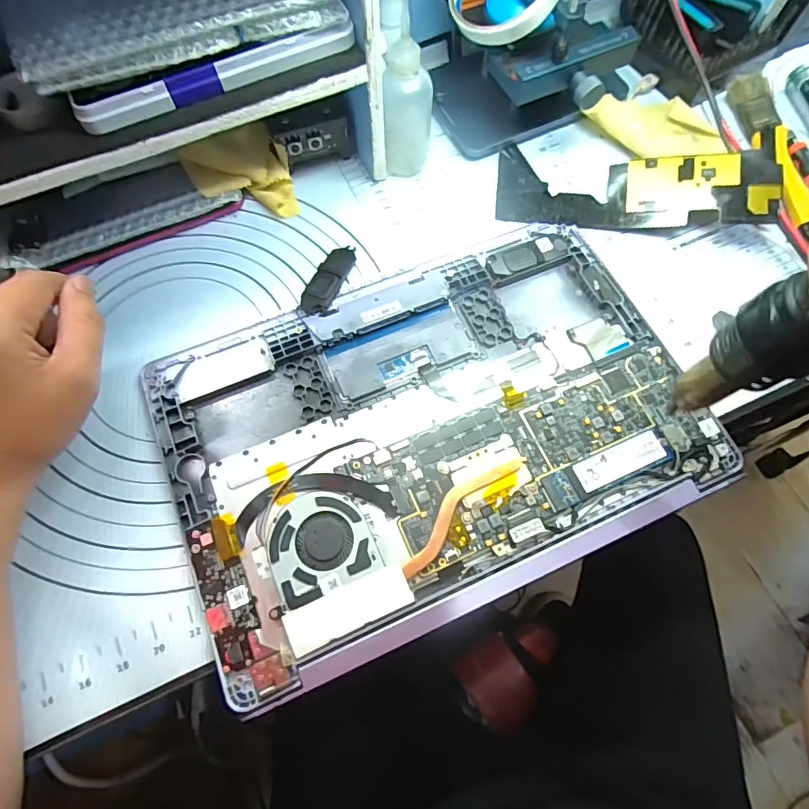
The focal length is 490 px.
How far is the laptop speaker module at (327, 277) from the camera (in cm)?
35.3
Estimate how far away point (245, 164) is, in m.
0.350
